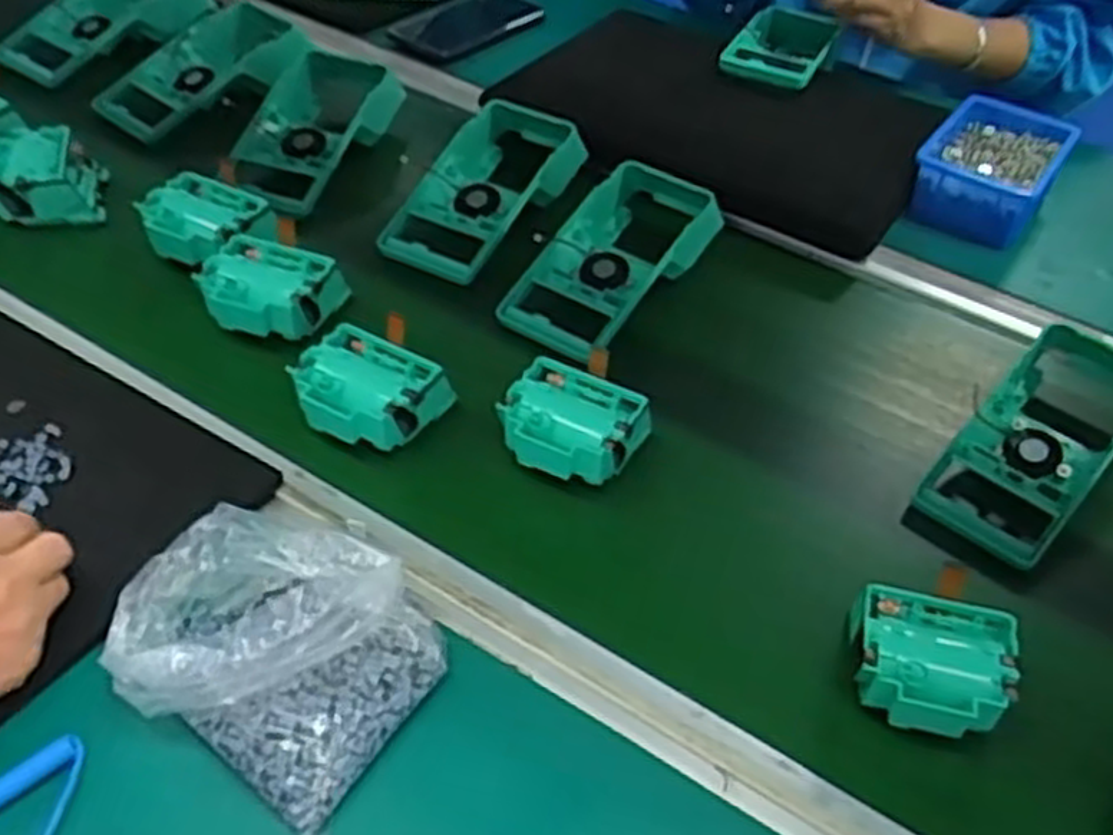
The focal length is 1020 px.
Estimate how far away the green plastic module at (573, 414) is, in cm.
60.0
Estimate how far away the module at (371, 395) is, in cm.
60.6
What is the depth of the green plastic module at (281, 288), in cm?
66.6
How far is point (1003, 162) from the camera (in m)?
0.803
